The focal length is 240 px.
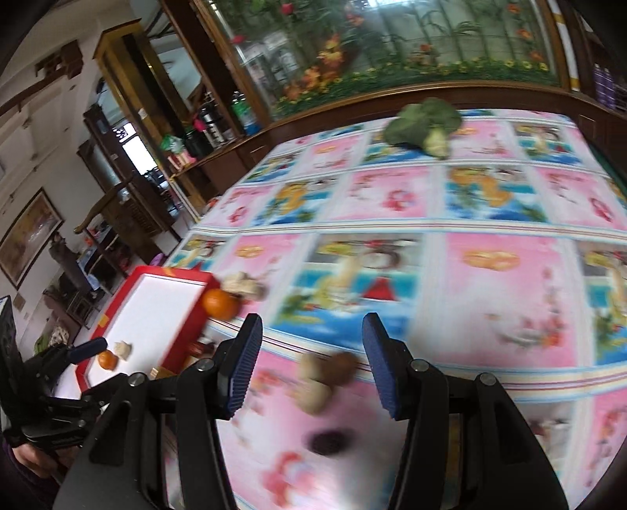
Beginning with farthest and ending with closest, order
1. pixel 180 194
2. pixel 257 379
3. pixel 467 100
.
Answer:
pixel 180 194, pixel 467 100, pixel 257 379

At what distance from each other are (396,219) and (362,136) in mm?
289

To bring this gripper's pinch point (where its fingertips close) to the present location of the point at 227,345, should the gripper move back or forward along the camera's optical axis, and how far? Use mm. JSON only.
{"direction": "back", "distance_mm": 42}

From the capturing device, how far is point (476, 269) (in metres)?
0.168

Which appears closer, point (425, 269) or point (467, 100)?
point (425, 269)

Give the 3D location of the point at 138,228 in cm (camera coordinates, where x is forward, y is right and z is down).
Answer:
(101.8, -89.8, -15.9)

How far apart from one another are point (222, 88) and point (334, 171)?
1.449m

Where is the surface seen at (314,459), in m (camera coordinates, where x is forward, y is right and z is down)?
(0.120, 0.002, 0.134)

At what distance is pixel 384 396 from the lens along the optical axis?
7.3cm

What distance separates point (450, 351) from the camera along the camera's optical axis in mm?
137

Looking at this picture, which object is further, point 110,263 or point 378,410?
point 110,263

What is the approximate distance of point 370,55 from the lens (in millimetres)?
861

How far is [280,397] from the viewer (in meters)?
0.164

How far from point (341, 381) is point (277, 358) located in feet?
0.217

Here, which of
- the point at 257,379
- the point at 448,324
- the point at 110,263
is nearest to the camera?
the point at 448,324

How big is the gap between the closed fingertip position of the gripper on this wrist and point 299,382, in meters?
0.072

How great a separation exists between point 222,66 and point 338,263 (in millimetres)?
1757

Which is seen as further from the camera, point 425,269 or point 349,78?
point 349,78

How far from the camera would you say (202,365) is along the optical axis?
0.073m

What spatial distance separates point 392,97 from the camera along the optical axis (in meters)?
0.934

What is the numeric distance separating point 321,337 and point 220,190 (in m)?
1.772

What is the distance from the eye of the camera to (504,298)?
0.139 metres

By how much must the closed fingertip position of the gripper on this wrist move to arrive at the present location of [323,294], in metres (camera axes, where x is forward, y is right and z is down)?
(0.094, 0.010, -0.003)

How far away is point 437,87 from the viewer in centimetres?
79.7

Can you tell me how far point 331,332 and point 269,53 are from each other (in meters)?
1.518

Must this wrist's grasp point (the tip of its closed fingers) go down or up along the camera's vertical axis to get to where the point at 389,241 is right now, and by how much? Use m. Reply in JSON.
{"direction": "up", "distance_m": 0.053}

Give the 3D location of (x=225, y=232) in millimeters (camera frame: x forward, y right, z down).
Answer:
(405, -149, -47)
